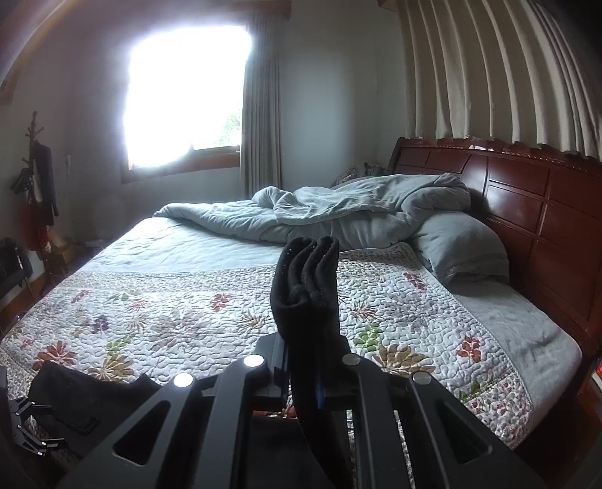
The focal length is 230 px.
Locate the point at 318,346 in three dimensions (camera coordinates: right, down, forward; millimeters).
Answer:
(7, 37, 90)

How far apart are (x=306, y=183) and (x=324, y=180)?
17.6 cm

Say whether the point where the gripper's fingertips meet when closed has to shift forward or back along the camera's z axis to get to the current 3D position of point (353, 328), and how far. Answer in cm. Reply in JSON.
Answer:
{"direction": "forward", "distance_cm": 37.1}

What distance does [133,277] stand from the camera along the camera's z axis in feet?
2.482

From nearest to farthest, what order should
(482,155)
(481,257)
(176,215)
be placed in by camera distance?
1. (481,257)
2. (482,155)
3. (176,215)

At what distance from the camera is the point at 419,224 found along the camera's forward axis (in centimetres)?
80.6

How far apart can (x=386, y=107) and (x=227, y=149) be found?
1.601 metres

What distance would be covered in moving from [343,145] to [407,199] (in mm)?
1440

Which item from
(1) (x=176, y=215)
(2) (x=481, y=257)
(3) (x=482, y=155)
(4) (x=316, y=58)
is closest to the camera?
(2) (x=481, y=257)

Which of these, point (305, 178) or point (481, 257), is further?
point (305, 178)

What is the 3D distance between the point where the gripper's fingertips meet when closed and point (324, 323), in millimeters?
37

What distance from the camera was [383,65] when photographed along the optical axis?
1.642 m

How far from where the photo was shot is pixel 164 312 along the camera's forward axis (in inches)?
22.04

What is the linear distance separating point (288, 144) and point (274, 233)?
124.2 cm

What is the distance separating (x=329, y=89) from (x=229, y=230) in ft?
5.675

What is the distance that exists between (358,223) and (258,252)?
0.432 m

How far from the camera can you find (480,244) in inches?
24.71

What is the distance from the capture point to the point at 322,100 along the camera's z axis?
1838 millimetres

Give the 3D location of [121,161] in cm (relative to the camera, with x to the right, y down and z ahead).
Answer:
(-187.7, -99.9, 172.9)

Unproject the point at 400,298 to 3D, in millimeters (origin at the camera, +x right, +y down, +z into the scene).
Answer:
(278, 117, 594)

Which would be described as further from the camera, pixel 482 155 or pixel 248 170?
pixel 248 170

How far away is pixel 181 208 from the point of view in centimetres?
141.9

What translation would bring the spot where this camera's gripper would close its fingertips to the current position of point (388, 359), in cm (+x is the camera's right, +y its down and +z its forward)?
(17.3, 16.7, 27.4)

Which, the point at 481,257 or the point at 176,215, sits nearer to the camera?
the point at 481,257

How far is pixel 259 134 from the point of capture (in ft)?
5.847

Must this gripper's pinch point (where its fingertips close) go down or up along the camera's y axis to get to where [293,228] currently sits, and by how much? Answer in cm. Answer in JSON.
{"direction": "up", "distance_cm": 16.2}

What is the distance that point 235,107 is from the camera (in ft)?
6.103
